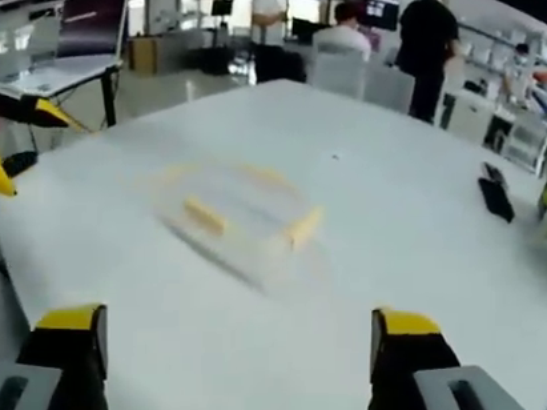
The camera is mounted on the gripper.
Along the camera's viewing axis, the spot at pixel [314, 1] is 407.7 centimeters out.
Depth comparison of the spot at pixel [313, 149] and the spot at pixel [93, 316]: the farther is the spot at pixel [313, 149].
The spot at pixel [80, 228] lies at roughly 32.8 centimeters from the camera.
In this image, the depth of the spot at pixel [111, 117] is roughly 80.8 centimeters.
Taking depth into account, the spot at pixel [313, 149] and the spot at pixel [314, 1] are 496.5 centimeters apart.
The camera sees the spot at pixel [48, 88] at a depth of 44.3 centimeters.
Measured in 3D, the distance from the spot at pixel [111, 117] to the spot at pixel [48, 88] is 37.0 centimeters.
The distance from the camera to the spot at pixel [334, 29] is 217.0 centimeters.
